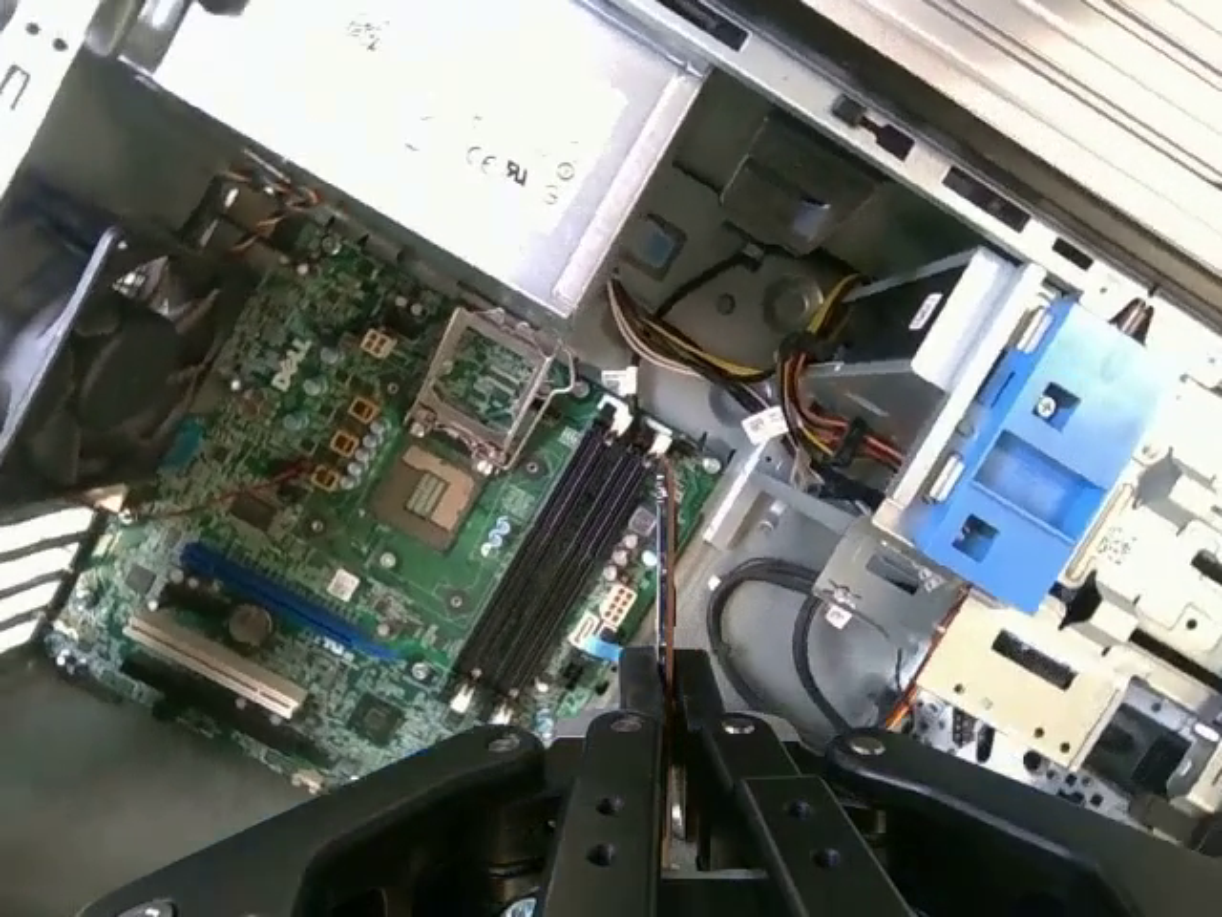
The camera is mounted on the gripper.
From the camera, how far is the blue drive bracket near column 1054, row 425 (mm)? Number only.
215

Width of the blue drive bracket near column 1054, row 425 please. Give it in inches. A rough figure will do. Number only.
2

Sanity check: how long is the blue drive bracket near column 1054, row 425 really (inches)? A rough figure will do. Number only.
3

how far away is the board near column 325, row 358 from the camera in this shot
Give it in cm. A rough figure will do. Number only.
34

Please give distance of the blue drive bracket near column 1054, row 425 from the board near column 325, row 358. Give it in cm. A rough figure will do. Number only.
29

